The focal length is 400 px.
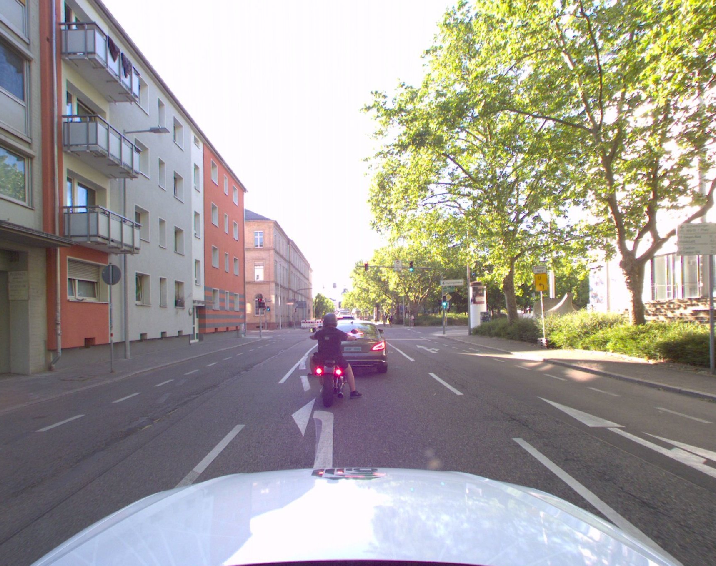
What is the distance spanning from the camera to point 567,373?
11.0m

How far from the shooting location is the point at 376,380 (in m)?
9.58

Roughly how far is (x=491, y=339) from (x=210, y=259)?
17.7 meters

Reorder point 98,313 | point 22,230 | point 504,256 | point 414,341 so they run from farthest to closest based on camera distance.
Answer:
point 414,341, point 504,256, point 98,313, point 22,230

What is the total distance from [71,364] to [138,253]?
436 centimetres

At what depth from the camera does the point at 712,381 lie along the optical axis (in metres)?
8.87

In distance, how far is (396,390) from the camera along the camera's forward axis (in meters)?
8.20

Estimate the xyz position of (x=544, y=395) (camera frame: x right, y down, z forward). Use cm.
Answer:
(355, 213, 777)

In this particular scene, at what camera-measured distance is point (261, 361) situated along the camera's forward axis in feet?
48.3

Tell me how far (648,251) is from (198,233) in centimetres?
2156

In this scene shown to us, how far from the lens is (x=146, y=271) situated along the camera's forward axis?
17000 millimetres

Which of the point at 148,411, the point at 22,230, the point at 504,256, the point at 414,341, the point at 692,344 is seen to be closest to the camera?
the point at 148,411

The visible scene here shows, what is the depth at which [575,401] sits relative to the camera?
23.8 ft

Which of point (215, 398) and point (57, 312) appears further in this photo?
point (57, 312)

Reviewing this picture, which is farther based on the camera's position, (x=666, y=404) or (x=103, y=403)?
(x=103, y=403)

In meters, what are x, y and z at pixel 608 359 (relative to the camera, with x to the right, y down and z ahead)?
(7.67, 2.37, 12.70)

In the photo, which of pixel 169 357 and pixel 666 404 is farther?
pixel 169 357

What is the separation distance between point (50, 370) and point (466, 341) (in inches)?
774

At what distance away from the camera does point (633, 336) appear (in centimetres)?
1295

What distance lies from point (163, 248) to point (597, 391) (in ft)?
58.5

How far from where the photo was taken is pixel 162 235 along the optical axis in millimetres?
19062

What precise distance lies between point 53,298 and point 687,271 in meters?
35.4

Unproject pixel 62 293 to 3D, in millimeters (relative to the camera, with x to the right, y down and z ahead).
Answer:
(-8938, 329, 11788)
